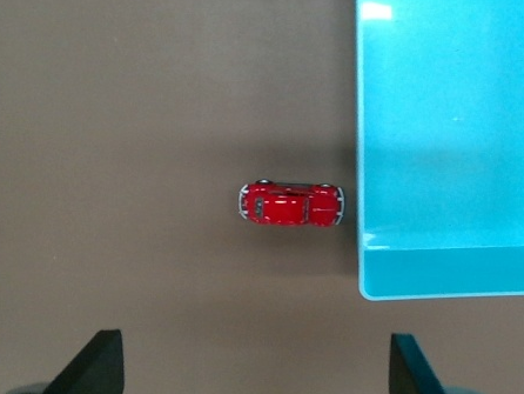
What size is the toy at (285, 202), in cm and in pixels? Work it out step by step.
True span ≈ 11.5 cm
Endpoints: (238, 200), (343, 206)
Apparent span = sqrt((343 - 238)^2 + (206 - 200)^2) = 105 px
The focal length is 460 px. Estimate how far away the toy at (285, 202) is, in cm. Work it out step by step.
Distance from the camera = focal length * true span / apparent span = 460 * 11.5 / 105 = 50.4 cm
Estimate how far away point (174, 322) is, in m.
0.560
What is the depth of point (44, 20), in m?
0.483
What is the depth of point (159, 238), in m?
0.536
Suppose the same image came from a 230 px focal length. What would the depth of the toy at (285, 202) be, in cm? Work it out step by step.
Distance from the camera = focal length * true span / apparent span = 230 * 11.5 / 105 = 25.2 cm
